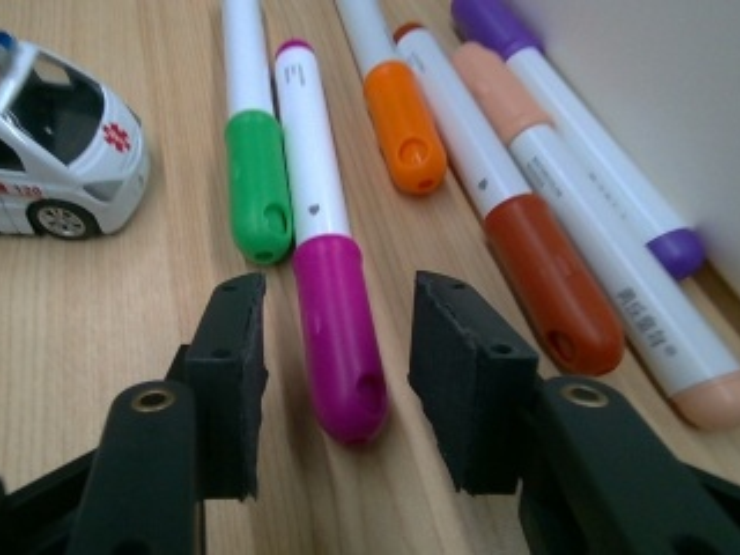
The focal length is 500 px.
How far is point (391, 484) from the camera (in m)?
0.11
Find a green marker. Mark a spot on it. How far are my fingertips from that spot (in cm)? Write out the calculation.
Where the fingertips would meet: at (337, 307), depth ~ 11.2 cm
Green marker: at (257, 193), depth ~ 13.1 cm
Forward = object depth - fingertip depth = 13.1 - 11.2 = 1.9 cm
Right of the fingertips ~ -1.9 cm
Down from the fingertips ~ -2.9 cm
Straight-line distance = sqrt(forward**2 + right**2 + down**2) = sqrt(1.9**2 + (-1.9)**2 + (-2.9)**2) = 4.0 cm
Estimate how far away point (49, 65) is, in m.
0.13
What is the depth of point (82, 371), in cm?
11.7
